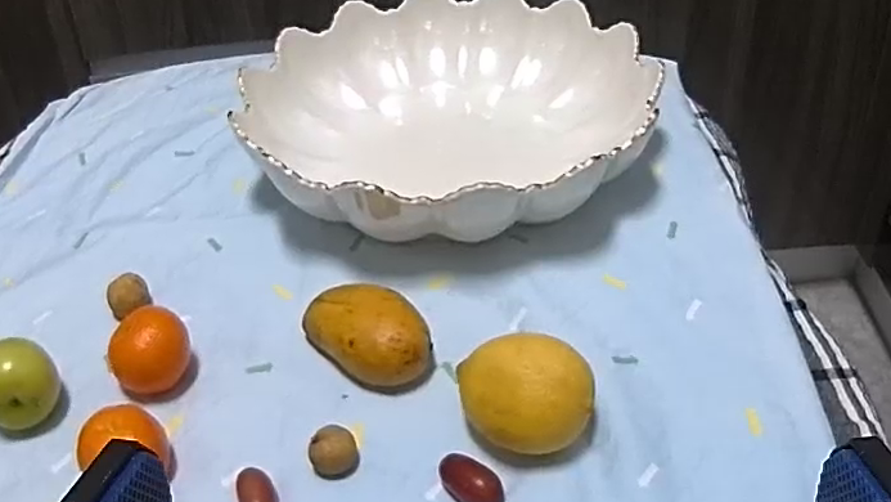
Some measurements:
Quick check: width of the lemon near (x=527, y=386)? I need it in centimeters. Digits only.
5.8

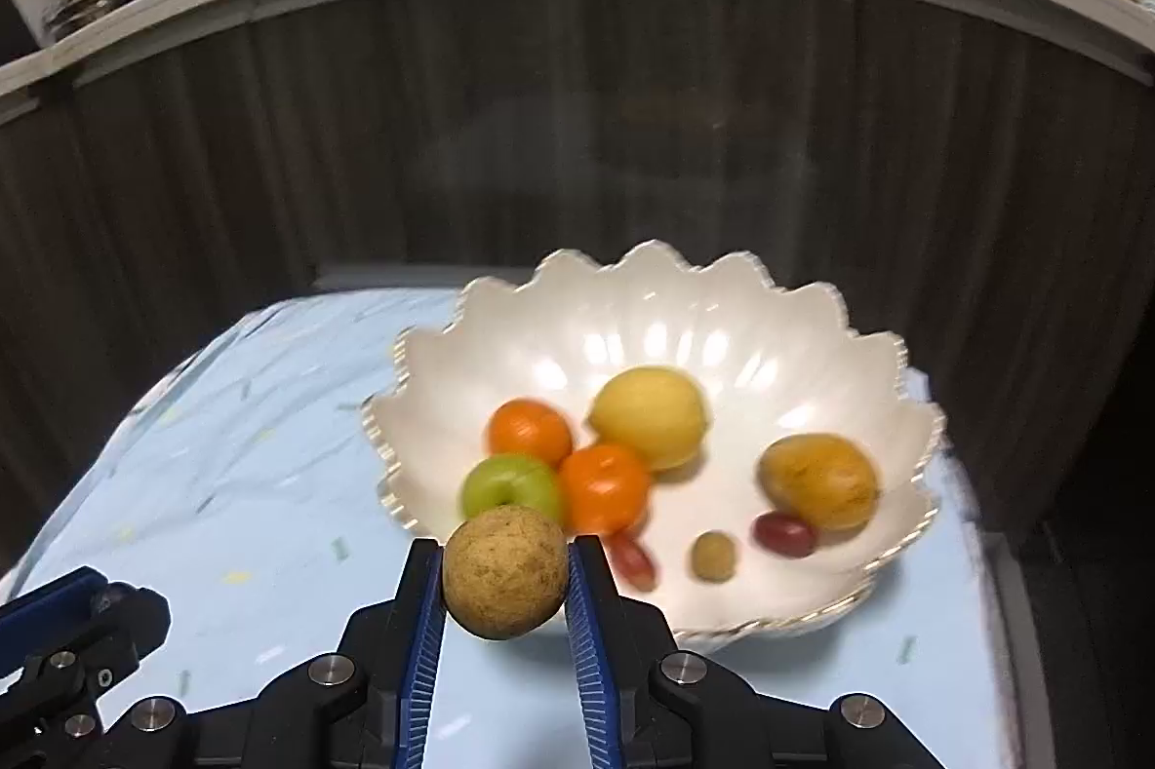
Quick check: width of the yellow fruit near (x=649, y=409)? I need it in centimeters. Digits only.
5.7

